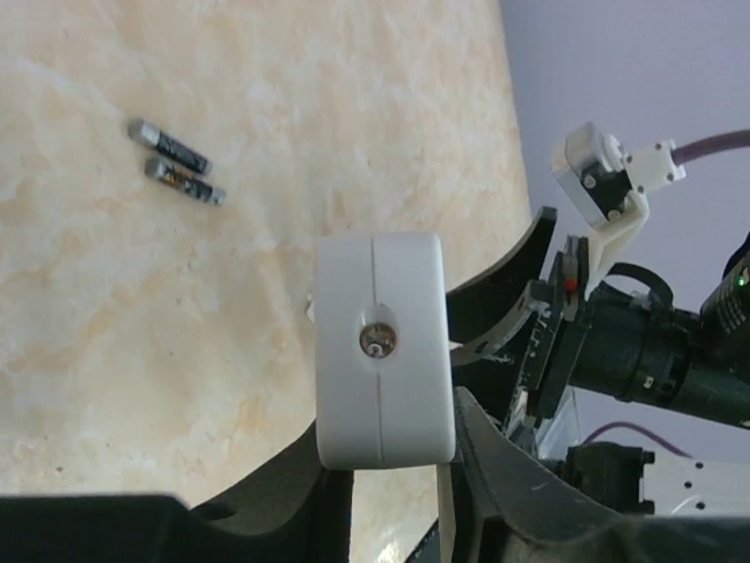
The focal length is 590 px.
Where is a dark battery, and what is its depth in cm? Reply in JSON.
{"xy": [145, 131], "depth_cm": 26.7}
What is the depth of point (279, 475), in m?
0.092
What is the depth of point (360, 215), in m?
0.432
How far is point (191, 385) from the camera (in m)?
0.293
